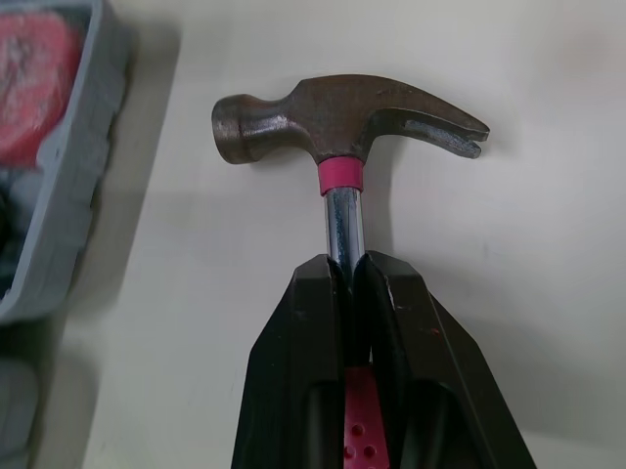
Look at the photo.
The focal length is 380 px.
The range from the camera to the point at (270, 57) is 12.7 cm.
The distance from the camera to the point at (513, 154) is 9.9 cm.
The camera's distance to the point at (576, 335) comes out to 8.5 cm.
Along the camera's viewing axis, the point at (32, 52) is 12.9 cm out.
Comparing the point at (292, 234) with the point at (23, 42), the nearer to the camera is the point at (292, 234).
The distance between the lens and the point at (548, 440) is 8.2 cm.
